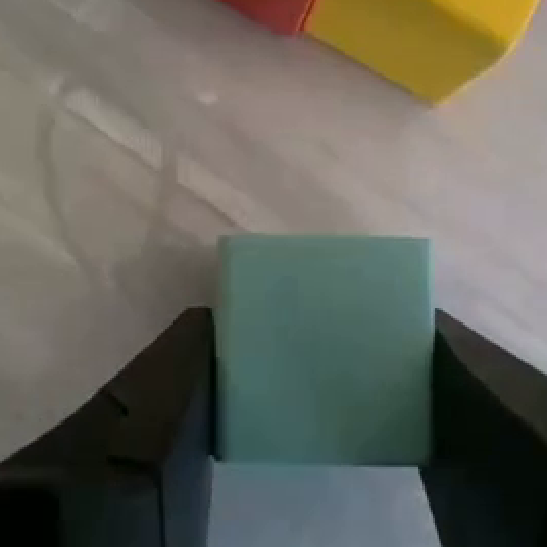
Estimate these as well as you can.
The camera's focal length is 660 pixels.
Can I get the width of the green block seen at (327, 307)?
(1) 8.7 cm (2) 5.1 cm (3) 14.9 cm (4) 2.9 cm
(4) 2.9 cm
